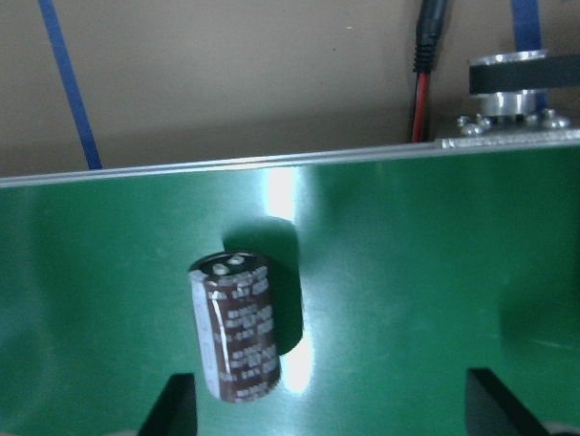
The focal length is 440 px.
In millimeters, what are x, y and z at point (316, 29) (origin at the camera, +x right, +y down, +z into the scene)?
(13, -91, 212)

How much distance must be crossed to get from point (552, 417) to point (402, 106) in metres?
0.141

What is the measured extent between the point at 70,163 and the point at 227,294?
180mm

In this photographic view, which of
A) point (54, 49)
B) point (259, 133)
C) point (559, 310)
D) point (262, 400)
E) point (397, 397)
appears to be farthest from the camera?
point (54, 49)

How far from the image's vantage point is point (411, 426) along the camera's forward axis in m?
0.178

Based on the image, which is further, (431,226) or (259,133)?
(259,133)

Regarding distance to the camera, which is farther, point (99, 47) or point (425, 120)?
point (99, 47)

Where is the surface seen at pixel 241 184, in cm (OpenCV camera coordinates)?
(-1.9, -1.3, 17.1)

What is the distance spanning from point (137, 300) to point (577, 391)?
7.14 inches

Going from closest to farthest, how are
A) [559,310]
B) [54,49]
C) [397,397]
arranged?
[559,310] < [397,397] < [54,49]

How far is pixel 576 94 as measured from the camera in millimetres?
183

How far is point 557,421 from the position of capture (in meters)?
0.157

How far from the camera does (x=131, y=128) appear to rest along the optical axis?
0.261 m

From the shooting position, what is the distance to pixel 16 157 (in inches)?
11.66

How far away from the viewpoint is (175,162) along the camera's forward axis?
0.258 metres

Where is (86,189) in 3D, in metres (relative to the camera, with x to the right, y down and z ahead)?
(-0.090, -0.013, 0.197)

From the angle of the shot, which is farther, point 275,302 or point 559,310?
point 275,302

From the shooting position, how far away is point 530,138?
5.31 inches

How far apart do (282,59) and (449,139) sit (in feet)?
0.361

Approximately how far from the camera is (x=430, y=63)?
193 millimetres

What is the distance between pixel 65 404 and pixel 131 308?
8.6cm

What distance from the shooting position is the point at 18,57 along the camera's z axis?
0.897ft

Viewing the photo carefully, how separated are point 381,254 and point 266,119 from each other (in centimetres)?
10.7
